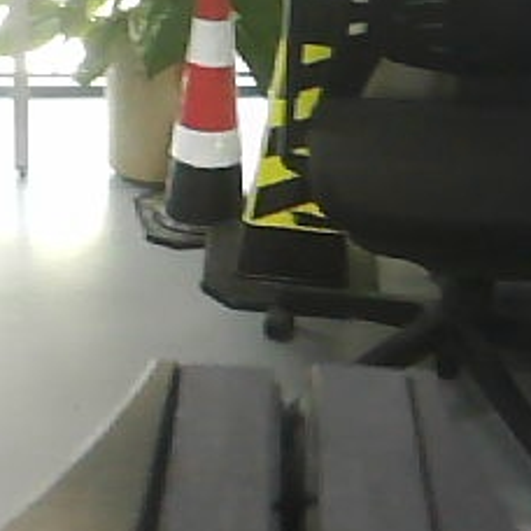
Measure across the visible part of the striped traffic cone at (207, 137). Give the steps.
Real size ~ 41.4 cm
Edges: (180, 245), (234, 38)
Apparent size = sqrt((234 - 180)**2 + (245 - 38)**2) = 214 px
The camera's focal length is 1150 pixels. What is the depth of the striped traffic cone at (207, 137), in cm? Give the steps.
Depth = focal length * real size / apparent size = 1150 * 41.4 / 214 = 222.5 cm
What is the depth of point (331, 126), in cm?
158.1
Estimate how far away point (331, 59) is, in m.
1.78
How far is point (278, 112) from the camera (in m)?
1.89
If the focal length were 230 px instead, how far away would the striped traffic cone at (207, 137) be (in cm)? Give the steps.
Depth = focal length * real size / apparent size = 230 * 41.4 / 214 = 44.5 cm
